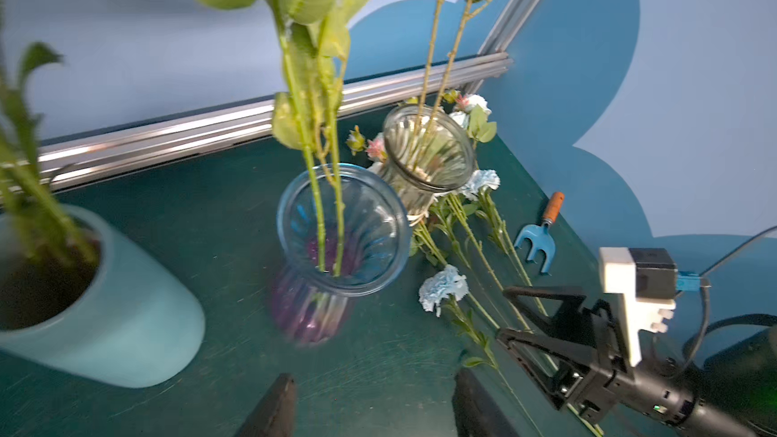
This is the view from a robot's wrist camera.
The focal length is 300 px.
lateral correction for the vase located at 124,337 ... left by 0.161 m
camera-to-vase located at 124,337 distance ... 0.194 m
